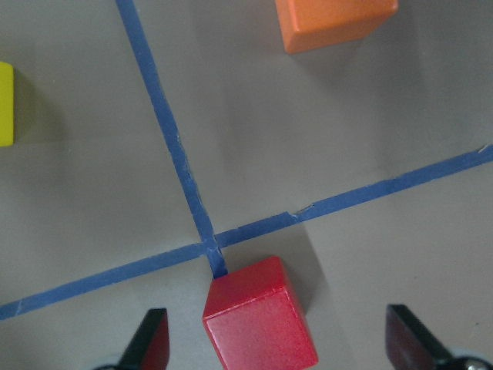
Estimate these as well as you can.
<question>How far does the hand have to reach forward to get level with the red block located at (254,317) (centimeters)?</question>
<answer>2.7</answer>
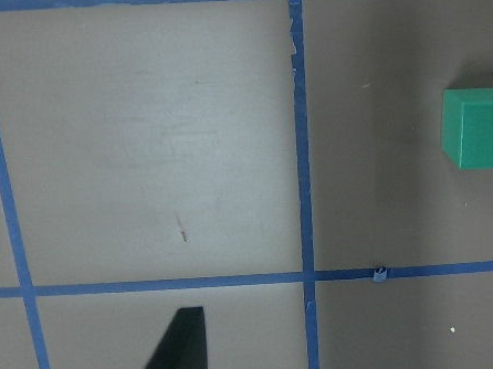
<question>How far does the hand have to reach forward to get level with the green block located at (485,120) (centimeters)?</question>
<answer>21.3</answer>
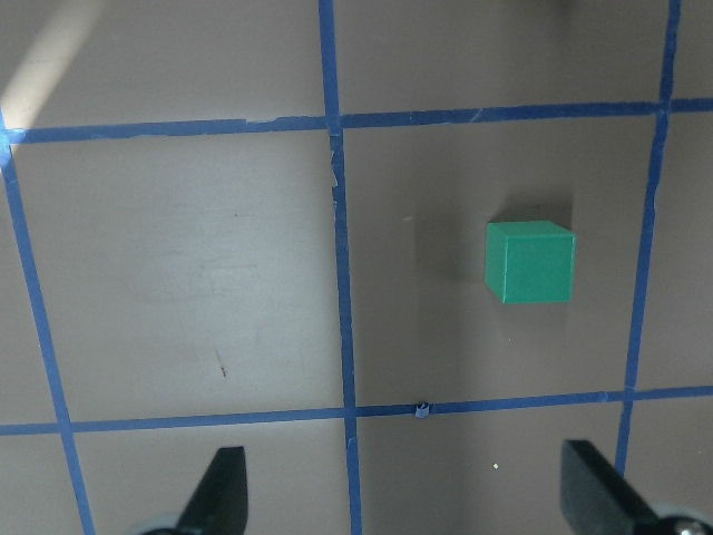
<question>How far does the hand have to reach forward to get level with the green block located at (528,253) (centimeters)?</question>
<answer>20.9</answer>
